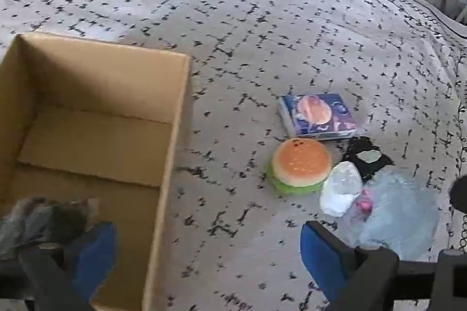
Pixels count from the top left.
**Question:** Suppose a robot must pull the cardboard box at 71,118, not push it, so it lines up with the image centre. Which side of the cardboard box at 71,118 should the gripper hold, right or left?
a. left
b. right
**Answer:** b

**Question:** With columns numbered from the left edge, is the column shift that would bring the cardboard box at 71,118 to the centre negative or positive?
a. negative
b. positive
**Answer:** b

